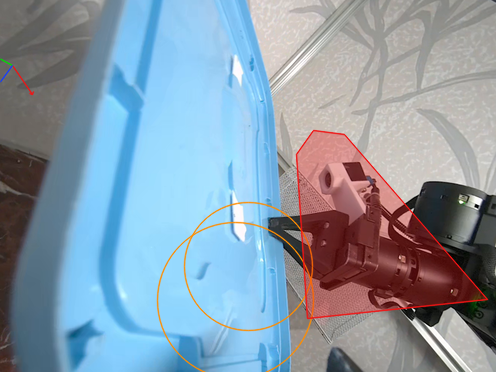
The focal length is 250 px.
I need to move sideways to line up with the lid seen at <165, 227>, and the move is 2 cm to the left.
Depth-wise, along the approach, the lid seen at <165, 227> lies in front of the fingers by 1 cm.
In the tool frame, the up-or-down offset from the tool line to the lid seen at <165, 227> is 5 cm up.
